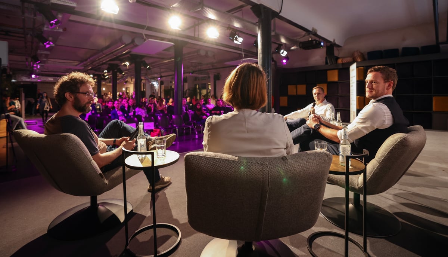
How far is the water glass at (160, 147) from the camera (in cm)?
202.0
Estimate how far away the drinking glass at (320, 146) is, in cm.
197.9
